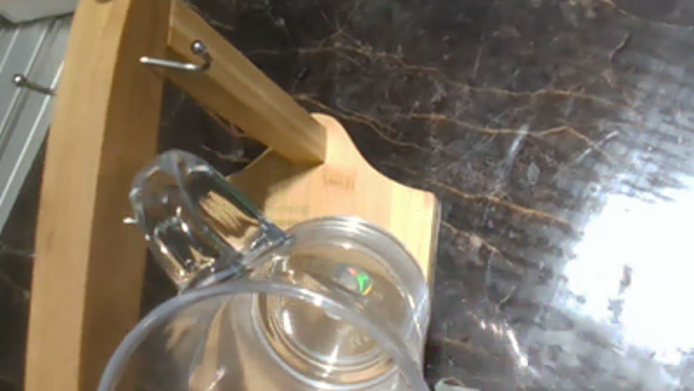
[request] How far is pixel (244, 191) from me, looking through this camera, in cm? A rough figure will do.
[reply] Somewhere near 47 centimetres.
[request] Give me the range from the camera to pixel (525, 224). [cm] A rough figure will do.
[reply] Maybe 43 centimetres.
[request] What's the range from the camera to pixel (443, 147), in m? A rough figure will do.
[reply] Roughly 0.45 metres from the viewpoint.
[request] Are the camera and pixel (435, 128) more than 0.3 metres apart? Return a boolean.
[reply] True
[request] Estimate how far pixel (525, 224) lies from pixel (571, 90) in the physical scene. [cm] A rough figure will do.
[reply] It comes to 8 centimetres.
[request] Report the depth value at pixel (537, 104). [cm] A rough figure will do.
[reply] Estimated at 44 centimetres.
